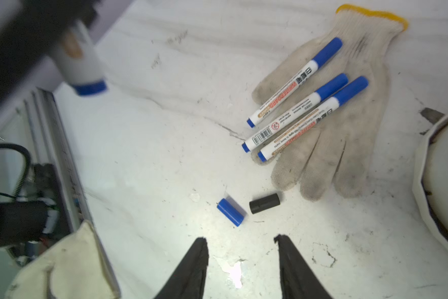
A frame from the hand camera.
### In the horizontal range covered by the blue pen cap seen at (352,89) and the black cap seen at (261,204), is the blue pen cap seen at (352,89) at the right or left end?
Right.

### When laying out callouts, which side of the white glove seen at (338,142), right or left, is farther from the gripper?
Right.

### If a cursor that belongs on the white glove sat on the black cap seen at (261,204) instead, which way would it be off, left or right?
Left.

### Is a small leftward camera yaw a good way to centre the blue pen cap seen at (352,89)?
No.

### Which of the blue pen cap seen at (352,89) or the black cap seen at (261,204) survives longer if the picture is cropped downward from its top?
The black cap.

